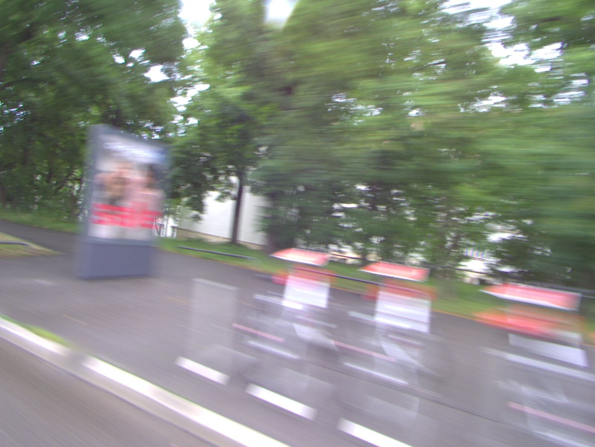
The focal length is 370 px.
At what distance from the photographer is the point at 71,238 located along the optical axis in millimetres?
12603

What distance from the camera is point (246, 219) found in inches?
1081

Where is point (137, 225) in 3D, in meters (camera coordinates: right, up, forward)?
(-2.99, -0.04, 6.79)

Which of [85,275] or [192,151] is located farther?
[192,151]

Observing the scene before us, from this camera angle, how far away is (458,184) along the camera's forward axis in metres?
6.88

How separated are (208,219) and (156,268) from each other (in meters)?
23.1

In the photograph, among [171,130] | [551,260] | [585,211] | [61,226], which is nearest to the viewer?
[585,211]

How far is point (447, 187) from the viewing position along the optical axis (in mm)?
7195

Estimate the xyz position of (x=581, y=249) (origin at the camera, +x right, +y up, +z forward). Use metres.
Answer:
(5.05, -0.44, 6.60)

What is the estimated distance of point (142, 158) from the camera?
6.76 metres

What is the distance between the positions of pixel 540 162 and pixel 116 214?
7607 mm

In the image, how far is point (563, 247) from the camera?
264 inches

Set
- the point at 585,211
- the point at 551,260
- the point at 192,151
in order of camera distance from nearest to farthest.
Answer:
the point at 585,211 < the point at 551,260 < the point at 192,151

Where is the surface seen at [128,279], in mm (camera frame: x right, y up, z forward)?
(-3137, -991, 6730)

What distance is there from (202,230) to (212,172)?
11390 mm

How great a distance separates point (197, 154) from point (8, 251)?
9.83 m

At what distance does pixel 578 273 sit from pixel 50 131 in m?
20.5

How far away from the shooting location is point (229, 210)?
28.6m

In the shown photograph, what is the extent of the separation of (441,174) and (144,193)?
5722mm

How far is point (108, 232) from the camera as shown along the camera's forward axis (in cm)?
636

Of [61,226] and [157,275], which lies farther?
[61,226]

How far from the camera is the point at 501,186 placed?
30.1ft
